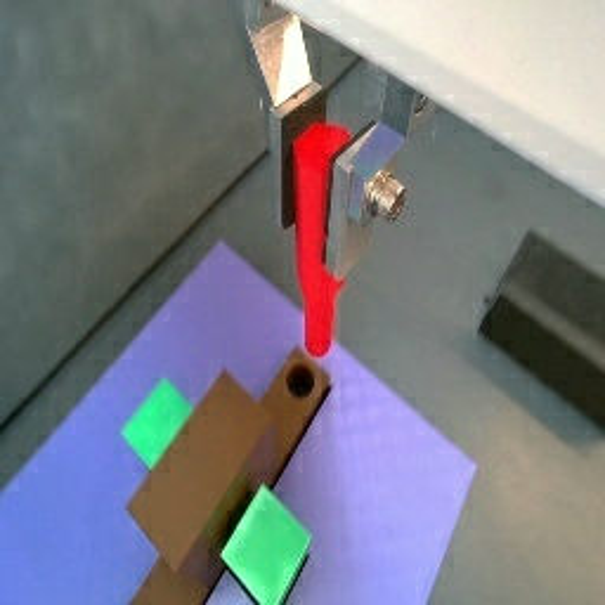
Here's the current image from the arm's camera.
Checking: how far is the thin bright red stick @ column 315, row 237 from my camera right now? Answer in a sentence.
From the viewpoint of this photo, the thin bright red stick @ column 315, row 237 is 14.3 centimetres away.
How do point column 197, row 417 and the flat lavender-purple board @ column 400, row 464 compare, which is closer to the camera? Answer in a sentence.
Out of point column 197, row 417 and the flat lavender-purple board @ column 400, row 464, closest to the camera is point column 197, row 417.
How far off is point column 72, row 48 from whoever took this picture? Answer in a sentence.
Point column 72, row 48 is at a depth of 30.9 centimetres.
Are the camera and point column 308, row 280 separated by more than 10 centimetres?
Yes.
